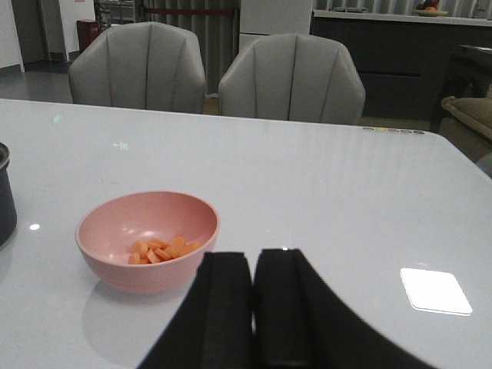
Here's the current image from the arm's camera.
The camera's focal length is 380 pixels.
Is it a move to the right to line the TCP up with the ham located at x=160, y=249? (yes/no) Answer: no
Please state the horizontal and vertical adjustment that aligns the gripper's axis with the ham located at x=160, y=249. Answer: 0.092 m left, 0.141 m down
